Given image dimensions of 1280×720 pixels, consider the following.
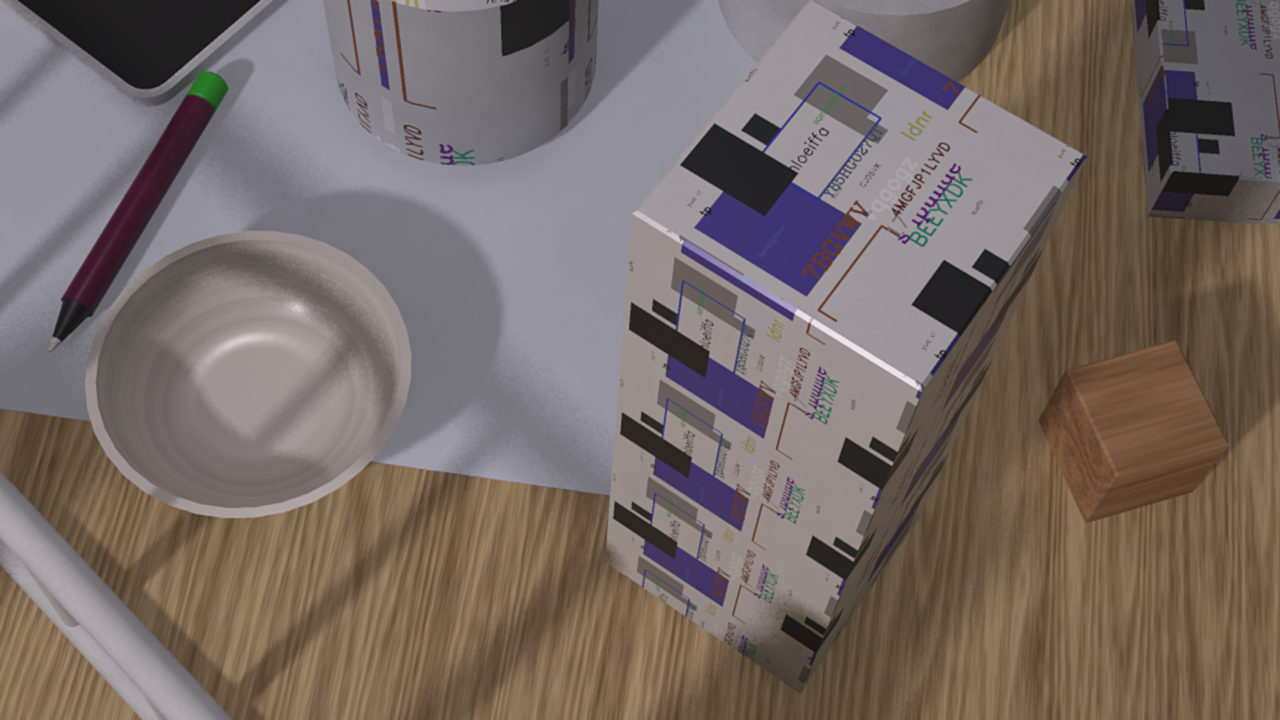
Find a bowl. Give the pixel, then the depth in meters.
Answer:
(248, 374), 0.555 meters

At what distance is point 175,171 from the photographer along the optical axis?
0.584 meters

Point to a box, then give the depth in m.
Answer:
(815, 331), 0.359 m

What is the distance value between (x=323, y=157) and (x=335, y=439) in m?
0.102

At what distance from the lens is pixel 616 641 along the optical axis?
52.7 cm

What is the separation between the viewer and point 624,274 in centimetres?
58.1

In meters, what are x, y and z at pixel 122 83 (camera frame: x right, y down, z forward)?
(-0.166, -0.089, 0.597)

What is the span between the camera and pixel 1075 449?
1.778 feet

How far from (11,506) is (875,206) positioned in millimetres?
216

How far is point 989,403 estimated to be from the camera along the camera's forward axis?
0.567m

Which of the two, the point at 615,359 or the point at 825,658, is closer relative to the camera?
the point at 825,658

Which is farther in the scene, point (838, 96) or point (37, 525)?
point (37, 525)

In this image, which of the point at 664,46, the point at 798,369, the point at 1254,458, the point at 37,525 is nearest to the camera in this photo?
the point at 798,369

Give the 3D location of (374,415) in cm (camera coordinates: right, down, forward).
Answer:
(-7.7, 1.6, 54.1)

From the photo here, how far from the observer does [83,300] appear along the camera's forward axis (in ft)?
1.830

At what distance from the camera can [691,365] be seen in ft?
1.324

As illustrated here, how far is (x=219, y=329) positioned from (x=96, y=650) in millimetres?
105

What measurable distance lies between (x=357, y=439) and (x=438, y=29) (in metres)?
0.120

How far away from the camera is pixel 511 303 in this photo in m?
0.575
